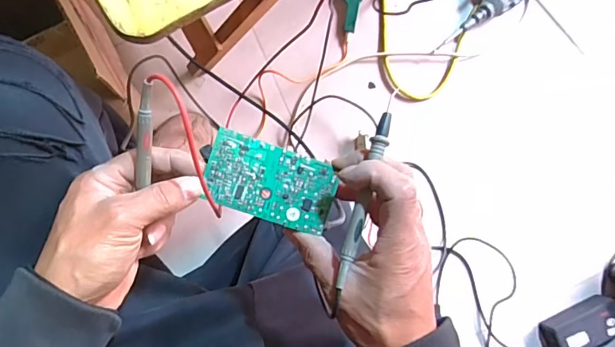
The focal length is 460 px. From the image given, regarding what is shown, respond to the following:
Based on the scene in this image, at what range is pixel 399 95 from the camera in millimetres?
917

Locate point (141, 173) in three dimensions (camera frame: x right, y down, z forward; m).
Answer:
(-0.120, 0.000, 0.318)

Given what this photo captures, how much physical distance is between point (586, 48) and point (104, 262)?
4.631 feet

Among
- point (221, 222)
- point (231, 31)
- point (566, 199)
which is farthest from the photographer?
point (566, 199)

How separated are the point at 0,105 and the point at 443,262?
81.8 cm

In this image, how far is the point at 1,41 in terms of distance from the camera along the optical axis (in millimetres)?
318

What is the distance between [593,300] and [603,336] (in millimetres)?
68

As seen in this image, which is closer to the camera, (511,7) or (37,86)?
(37,86)

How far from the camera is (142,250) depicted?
33.4 centimetres

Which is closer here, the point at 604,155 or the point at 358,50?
the point at 358,50

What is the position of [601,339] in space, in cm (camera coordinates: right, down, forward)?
(55.9, 31.8, 92.7)

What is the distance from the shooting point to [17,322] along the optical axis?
25.7 centimetres

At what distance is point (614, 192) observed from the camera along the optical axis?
3.507ft

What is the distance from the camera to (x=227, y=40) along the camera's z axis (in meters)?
0.741

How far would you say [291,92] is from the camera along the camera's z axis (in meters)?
0.874

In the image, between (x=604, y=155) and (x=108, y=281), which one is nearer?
(x=108, y=281)

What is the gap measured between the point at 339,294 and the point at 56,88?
25.4 cm

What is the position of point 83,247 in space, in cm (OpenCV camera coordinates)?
(-14.1, 4.7, 27.4)

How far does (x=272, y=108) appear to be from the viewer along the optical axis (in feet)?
2.894

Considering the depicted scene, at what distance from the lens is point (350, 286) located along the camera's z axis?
0.319 metres

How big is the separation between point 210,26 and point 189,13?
43.7 cm

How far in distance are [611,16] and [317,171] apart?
1234 mm

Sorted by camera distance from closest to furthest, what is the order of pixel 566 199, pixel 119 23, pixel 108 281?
pixel 108 281 → pixel 119 23 → pixel 566 199
